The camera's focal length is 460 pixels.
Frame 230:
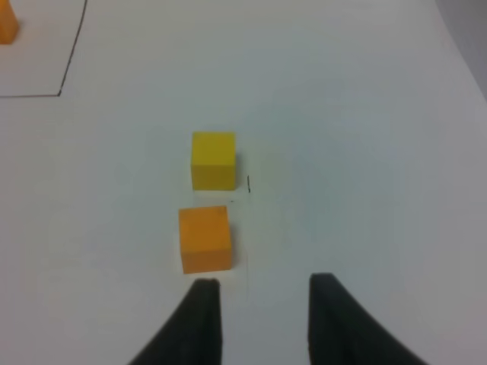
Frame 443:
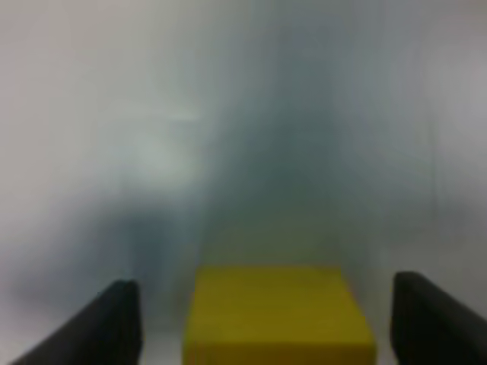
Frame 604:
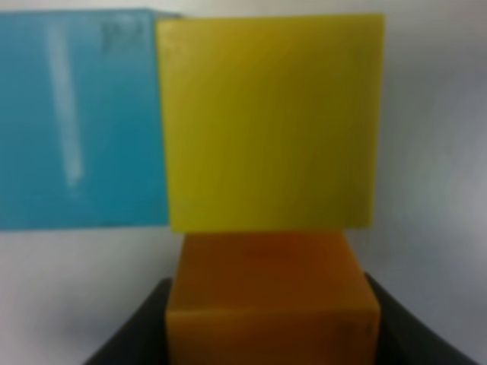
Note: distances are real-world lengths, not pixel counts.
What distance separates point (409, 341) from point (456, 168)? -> Roughly 6.1 cm in a straight line.
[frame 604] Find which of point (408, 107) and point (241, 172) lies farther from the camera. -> Farther: point (408, 107)
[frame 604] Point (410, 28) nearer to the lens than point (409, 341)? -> no
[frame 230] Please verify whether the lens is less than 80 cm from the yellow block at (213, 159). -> yes
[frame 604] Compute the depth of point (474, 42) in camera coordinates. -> About 12.9 cm.
